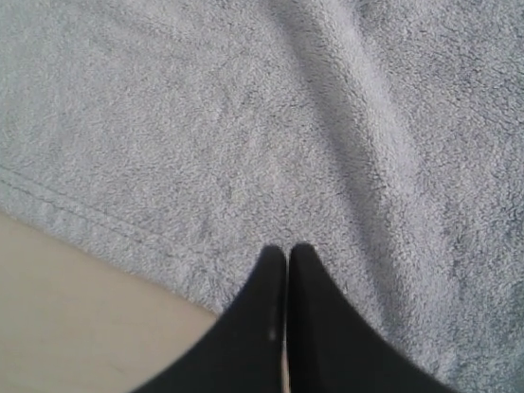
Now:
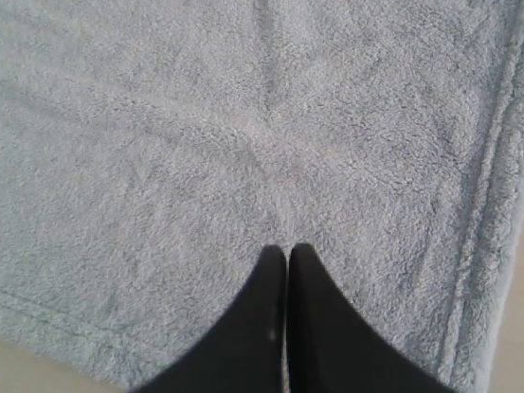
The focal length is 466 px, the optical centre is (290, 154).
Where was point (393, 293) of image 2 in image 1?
[500, 240]
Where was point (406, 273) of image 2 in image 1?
[515, 220]
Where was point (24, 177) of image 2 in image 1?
[114, 96]
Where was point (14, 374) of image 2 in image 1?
[109, 288]
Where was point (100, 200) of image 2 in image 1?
[192, 124]
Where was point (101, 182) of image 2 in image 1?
[193, 106]
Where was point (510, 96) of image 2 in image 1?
out of view
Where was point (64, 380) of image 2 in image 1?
[159, 296]
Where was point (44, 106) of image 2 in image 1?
[132, 23]
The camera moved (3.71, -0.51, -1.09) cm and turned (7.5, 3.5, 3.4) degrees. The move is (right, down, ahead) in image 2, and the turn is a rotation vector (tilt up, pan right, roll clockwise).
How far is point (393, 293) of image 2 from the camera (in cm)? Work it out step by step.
Match in image 1: (500, 240)
Lens distortion: small
Corrected for the turn = (500, 240) rotated by (-7.5, -3.5, -3.4) degrees = (479, 290)
Disparity in x = 479 − 393 = 86 px
Pixels from centre = 479 − 290 = 189 px
Depth = (focal length × move right − pixels from centre × move ahead) / disparity = (466 × 3.71 − 189 × (-1.09)) / 86 = (1728.86 − (-206.01)) / 86 = 1934.87 / 86 = 22.5 cm
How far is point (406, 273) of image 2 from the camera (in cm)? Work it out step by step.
Match in image 1: (515, 220)
Lens distortion: small
Corrected for the turn = (515, 220) rotated by (-7.5, -3.5, -3.4) degrees = (491, 268)
Disparity in x = 491 − 406 = 85 px
Pixels from centre = 491 − 290 = 201 px
Depth = (focal length × move right − pixels from centre × move ahead) / disparity = (466 × 3.71 − 201 × (-1.09)) / 85 = (1728.86 − (-219.09)) / 85 = 1947.95 / 85 = 22.9 cm
